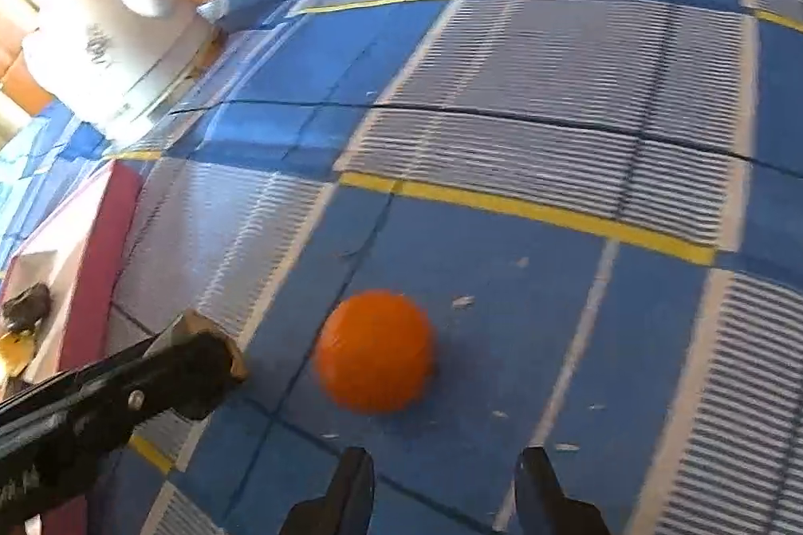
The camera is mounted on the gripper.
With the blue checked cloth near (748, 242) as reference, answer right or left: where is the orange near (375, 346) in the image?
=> left
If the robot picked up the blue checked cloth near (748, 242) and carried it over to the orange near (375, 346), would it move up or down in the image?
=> down
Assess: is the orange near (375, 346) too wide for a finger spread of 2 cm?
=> yes
